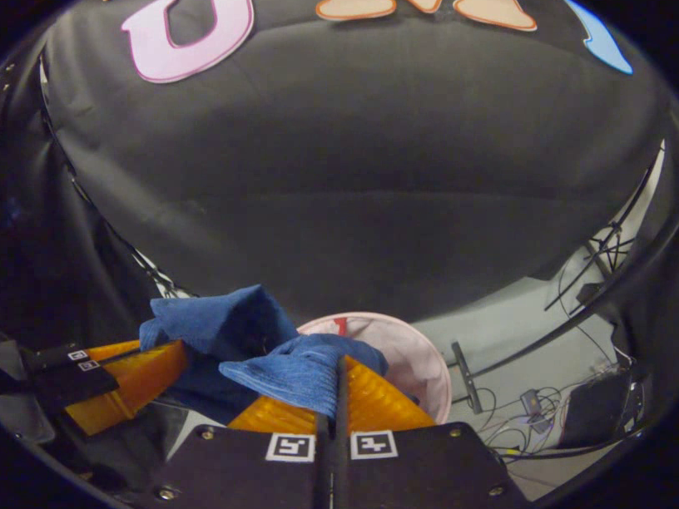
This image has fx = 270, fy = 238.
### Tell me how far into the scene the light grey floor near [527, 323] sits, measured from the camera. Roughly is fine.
Approx. 88 centimeters

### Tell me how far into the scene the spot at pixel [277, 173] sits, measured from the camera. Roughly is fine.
Approx. 43 centimeters

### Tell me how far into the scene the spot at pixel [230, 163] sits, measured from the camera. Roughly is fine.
Approx. 42 centimeters

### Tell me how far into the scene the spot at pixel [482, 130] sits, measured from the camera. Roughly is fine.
Approx. 33 centimeters

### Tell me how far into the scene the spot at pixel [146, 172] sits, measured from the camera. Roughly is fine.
Approx. 42 centimeters

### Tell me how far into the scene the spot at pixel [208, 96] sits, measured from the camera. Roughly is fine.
Approx. 32 centimeters

